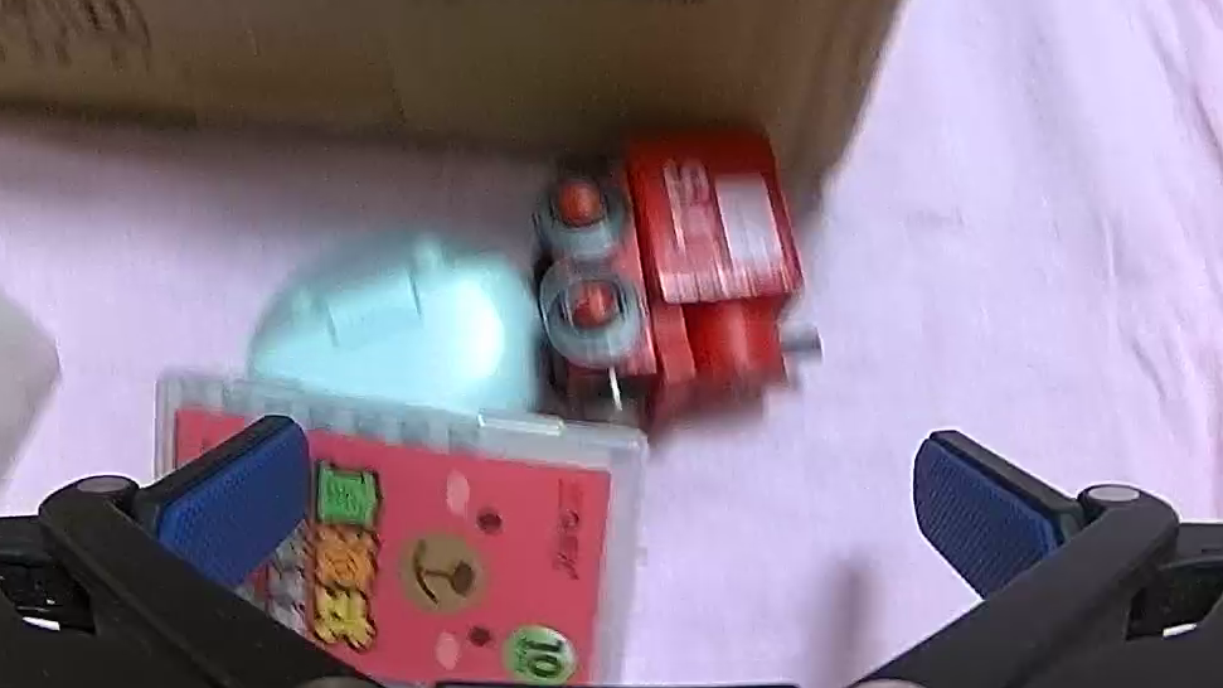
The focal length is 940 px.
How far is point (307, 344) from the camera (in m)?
0.167
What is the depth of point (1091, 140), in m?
0.219
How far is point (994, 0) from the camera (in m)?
0.243
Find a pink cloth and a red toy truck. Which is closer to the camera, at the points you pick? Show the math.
Pink cloth: at (1175, 211), depth ~ 20.8 cm
Red toy truck: at (664, 251), depth ~ 17.2 cm
Depths: 17.2 < 20.8
Closer: red toy truck
